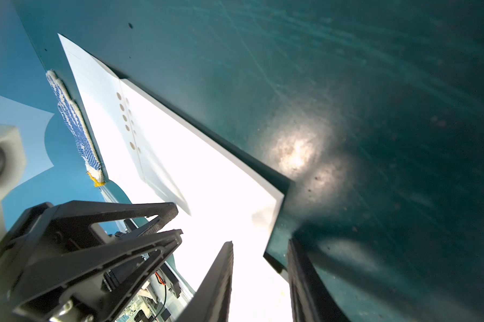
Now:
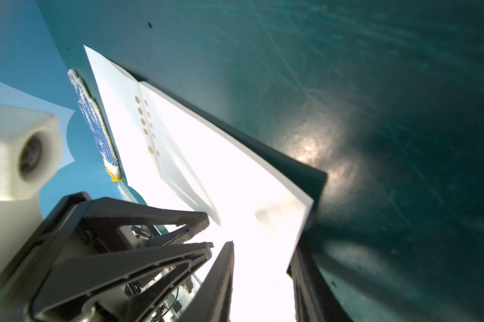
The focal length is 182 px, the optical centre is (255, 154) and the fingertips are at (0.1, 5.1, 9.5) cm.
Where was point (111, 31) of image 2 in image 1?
[90, 30]
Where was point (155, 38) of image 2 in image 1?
[136, 38]
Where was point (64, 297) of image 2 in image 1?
[39, 290]
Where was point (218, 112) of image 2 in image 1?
[196, 111]
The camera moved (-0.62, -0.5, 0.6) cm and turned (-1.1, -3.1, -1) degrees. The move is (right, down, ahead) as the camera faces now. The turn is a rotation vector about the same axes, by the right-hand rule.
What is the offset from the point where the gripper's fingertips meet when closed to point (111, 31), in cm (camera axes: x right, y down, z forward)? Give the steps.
Match in image 1: (90, 30)
Lens distortion: small
With the camera's turn undone = (90, 30) rotated by (1.1, 3.1, 1) degrees = (107, 28)
Disparity in x = 107 - 111 = -4 px, too small to triangulate
Depth ~ 14.6 cm
Right of the camera ~ -11.7 cm
Down from the camera ~ -9.3 cm
From the fingertips = (right, down, depth) - fingertips = (-11.7, -9.3, 14.6) - (0.1, 5.1, 9.5) = (-11.8, -14.4, 5.1) cm
Would the fingertips close on that exact spot? no
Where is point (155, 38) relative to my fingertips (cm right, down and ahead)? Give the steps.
Match in image 1: (136, 38)
Lens distortion: small
With the camera's turn undone = (136, 38) rotated by (1.1, 3.1, 1) degrees = (150, 35)
Disparity in x = 150 - 155 = -5 px, too small to triangulate
Depth ~ 10.6 cm
Right of the camera ~ -5.9 cm
Down from the camera ~ -6.4 cm
From the fingertips = (right, down, depth) - fingertips = (-5.9, -6.4, 10.6) - (0.1, 5.1, 9.5) = (-6.0, -11.5, 1.1) cm
Would the fingertips close on that exact spot? no
